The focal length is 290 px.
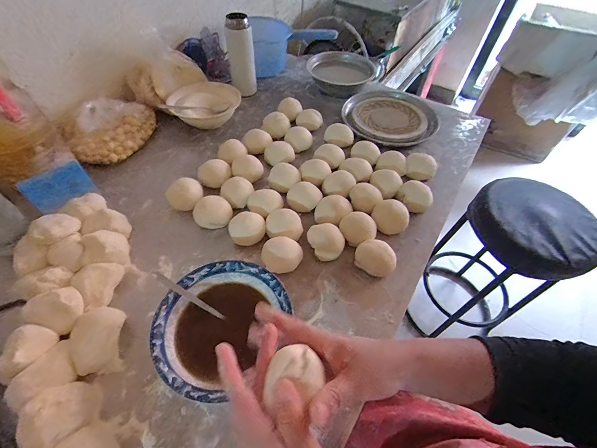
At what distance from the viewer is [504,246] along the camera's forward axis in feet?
2.50

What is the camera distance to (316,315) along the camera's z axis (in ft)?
1.41

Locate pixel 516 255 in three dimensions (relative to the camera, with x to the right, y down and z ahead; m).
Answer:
(0.567, 0.083, 0.753)

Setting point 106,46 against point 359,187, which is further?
point 106,46

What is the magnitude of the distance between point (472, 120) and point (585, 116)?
159.7cm

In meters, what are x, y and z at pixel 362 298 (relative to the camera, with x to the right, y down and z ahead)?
(0.099, 0.115, 0.446)

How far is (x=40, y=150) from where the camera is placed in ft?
1.68

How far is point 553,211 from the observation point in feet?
2.62

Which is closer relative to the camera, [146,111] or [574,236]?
[146,111]

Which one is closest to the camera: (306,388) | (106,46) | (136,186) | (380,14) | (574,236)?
(306,388)

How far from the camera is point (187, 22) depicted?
0.76 metres

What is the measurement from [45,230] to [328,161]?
19.80 inches

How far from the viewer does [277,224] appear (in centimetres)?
49.2

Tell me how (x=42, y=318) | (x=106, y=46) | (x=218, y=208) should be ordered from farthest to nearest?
(x=106, y=46)
(x=218, y=208)
(x=42, y=318)

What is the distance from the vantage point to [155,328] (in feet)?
1.19

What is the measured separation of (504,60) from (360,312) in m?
2.02

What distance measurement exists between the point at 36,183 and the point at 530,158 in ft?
8.85

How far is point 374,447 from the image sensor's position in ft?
1.58

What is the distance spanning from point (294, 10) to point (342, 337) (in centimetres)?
116.7

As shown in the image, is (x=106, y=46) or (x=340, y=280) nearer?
(x=340, y=280)

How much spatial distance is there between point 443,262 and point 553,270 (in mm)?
704

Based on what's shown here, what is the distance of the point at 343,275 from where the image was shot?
470 millimetres

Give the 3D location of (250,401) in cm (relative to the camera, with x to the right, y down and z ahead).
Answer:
(-3.8, 14.1, 22.9)
